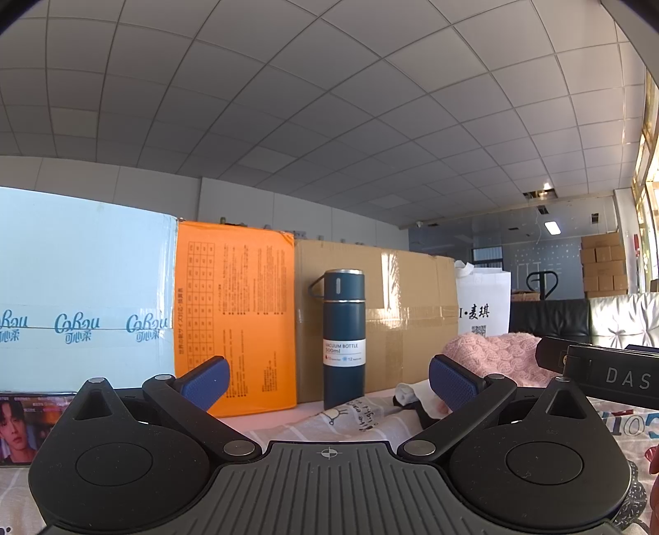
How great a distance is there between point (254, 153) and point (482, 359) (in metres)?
3.60

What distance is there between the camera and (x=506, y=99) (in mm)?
2041

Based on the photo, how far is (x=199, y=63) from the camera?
172.6 cm

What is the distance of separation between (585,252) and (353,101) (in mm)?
3387

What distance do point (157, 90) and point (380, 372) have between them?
9.051ft

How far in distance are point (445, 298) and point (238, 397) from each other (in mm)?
492

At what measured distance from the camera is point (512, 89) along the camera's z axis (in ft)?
6.16

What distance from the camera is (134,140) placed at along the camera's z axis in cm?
265.4

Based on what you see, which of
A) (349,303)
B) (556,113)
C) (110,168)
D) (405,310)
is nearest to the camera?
(349,303)

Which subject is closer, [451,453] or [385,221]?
[451,453]

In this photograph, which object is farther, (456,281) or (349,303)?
(456,281)

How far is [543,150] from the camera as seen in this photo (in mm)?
2728

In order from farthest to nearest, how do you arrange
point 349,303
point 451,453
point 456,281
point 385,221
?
point 385,221 → point 456,281 → point 349,303 → point 451,453

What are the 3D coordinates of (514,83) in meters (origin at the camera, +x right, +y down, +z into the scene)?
(1.523, -1.655, 1.807)

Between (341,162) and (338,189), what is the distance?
0.87 m

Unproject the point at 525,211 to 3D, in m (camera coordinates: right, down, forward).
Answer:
(3.563, -1.318, 4.706)

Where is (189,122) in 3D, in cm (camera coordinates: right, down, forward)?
(-140.9, -160.4, 253.1)

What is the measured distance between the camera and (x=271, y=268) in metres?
0.47

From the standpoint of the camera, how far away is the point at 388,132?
2895 mm

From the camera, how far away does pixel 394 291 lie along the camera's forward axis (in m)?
0.60

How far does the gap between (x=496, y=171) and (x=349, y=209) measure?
2.69m

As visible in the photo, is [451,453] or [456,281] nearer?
[451,453]

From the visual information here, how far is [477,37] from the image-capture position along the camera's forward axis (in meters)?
1.42
